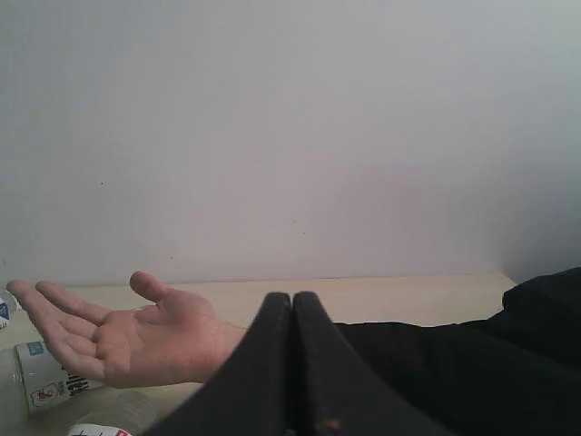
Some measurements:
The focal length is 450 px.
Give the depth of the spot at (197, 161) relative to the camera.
Approx. 26.1 in.
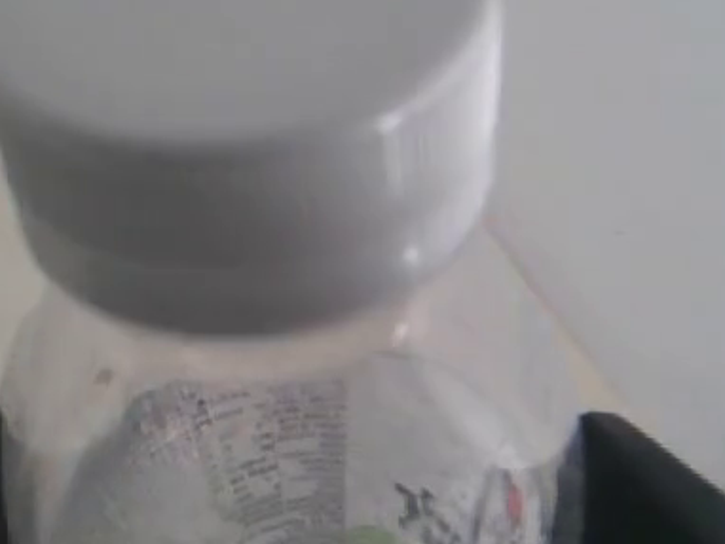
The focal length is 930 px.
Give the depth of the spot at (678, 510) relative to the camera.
Approx. 3.7 in.
